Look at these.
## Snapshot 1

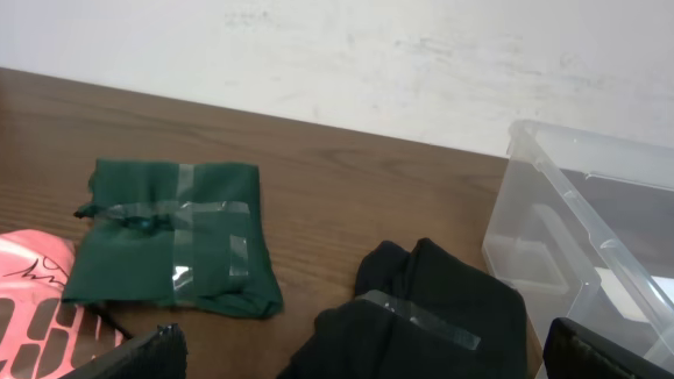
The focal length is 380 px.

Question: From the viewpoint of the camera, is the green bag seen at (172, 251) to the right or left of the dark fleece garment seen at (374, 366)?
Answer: left

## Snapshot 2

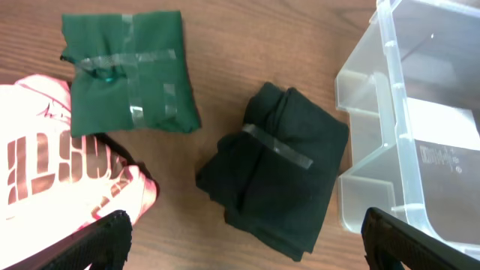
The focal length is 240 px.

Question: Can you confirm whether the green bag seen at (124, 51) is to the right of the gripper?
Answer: nope

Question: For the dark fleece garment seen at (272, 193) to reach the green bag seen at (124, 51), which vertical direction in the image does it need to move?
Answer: up

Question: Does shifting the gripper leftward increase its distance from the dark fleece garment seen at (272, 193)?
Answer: yep

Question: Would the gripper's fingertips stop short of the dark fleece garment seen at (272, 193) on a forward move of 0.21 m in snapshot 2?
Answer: nope

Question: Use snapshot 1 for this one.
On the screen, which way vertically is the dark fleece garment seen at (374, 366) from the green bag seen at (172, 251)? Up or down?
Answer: down

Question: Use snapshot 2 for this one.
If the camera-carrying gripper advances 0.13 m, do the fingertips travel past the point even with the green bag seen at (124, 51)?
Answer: nope

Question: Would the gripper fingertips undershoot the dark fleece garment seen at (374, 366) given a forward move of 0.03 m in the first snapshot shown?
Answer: yep

